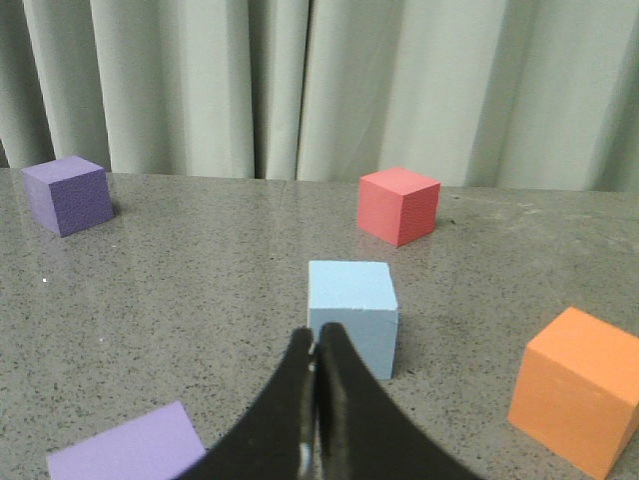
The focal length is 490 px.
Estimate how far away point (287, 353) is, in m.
0.097
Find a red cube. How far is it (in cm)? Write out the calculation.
Pixel: (397, 197)
Opposite edges: (358, 204), (437, 208)
Span in the image = √((437 − 358)² + (208 − 204)²) = 79 px
Actual span ≈ 8.4 cm
Distance = focal length × actual span ÷ span in the image = 490 × 8.4 ÷ 79 = 52.1 cm
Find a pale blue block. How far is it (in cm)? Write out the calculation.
Pixel: (351, 294)
Opposite edges: (307, 318), (397, 320)
Span in the image = √((397 − 307)² + (320 − 318)²) = 90 px
Actual span ≈ 5.9 cm
Distance = focal length × actual span ÷ span in the image = 490 × 5.9 ÷ 90 = 32.1 cm
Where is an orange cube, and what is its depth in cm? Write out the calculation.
Pixel: (575, 399)
Opposite edges: (545, 445), (617, 328)
Span in the image = √((617 − 545)² + (445 − 328)²) = 137 px
Actual span ≈ 8.3 cm
Distance = focal length × actual span ÷ span in the image = 490 × 8.3 ÷ 137 = 29.7 cm
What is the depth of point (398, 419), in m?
0.075
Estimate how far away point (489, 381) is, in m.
0.347
